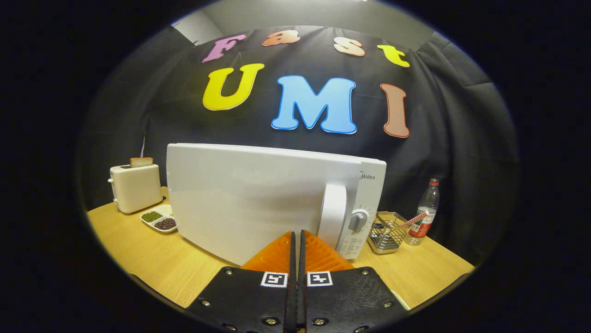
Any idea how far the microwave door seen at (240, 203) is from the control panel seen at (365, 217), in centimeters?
roughly 18.4 cm
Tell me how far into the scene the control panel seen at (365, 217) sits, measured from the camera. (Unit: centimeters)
roughly 21.3 cm
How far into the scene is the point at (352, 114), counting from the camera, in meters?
roughly 0.536 m
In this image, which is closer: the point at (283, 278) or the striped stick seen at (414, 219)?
the point at (283, 278)
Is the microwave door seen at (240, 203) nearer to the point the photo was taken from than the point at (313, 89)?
yes
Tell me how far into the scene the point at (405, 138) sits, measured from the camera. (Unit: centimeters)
roughly 52.8 cm
